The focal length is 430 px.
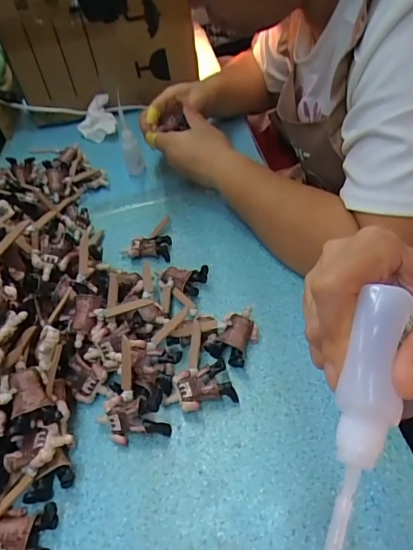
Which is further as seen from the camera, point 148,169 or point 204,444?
point 148,169

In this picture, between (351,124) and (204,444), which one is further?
(351,124)

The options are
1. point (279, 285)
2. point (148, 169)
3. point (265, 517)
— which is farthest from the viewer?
point (148, 169)

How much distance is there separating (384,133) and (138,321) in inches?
10.73

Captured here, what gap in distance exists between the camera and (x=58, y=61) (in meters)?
0.703

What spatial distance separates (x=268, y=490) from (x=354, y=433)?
0.186 m

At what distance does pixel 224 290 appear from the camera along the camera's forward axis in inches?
17.97

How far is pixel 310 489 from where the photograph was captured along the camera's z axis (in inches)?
12.04

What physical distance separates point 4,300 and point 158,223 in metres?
0.240

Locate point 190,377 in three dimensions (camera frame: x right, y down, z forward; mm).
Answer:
(-14, 88, 372)

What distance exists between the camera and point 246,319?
0.397 meters

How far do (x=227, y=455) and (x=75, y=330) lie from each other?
17.1 centimetres

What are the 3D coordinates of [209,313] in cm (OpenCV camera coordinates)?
(0.3, 3.9, 43.6)

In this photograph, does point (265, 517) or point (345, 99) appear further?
point (345, 99)

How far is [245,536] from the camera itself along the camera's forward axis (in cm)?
28.9

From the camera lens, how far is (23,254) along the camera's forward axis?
1.426 feet

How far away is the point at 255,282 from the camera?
0.459 m

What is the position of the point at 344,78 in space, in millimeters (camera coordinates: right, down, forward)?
(132, -188, 414)

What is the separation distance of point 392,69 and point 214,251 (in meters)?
0.249

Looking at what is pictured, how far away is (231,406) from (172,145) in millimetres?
312

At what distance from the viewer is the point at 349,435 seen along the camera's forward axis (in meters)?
0.152

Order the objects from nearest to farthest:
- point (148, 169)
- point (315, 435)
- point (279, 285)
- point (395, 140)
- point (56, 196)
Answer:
1. point (315, 435)
2. point (395, 140)
3. point (279, 285)
4. point (56, 196)
5. point (148, 169)

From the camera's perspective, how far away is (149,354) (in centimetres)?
36.7
